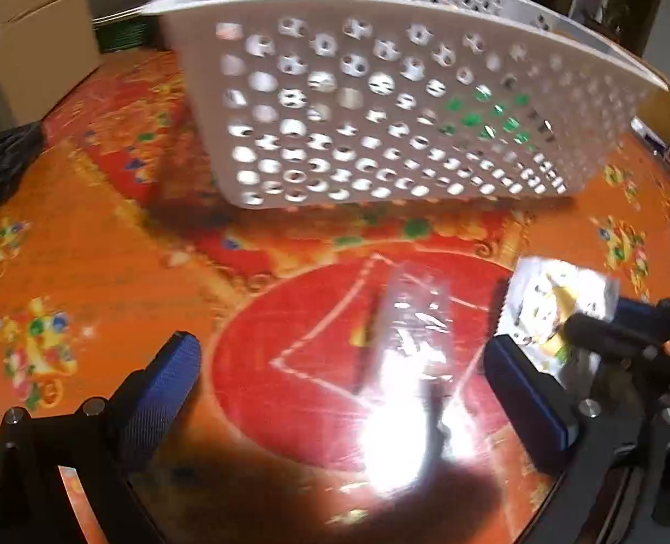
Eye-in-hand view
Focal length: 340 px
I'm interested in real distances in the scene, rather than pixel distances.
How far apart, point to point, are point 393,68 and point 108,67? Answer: About 0.488 metres apart.
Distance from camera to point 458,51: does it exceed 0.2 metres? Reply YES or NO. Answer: NO.
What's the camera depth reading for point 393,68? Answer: Roughly 0.108 metres.
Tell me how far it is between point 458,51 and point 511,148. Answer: It comes to 0.071 metres.
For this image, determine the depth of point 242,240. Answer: I'd estimate 0.182 metres.
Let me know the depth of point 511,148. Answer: The camera is 0.152 metres from point 511,148.
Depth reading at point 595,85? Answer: Roughly 0.113 metres.
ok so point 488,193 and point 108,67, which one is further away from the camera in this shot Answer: Point 108,67, I'd say.
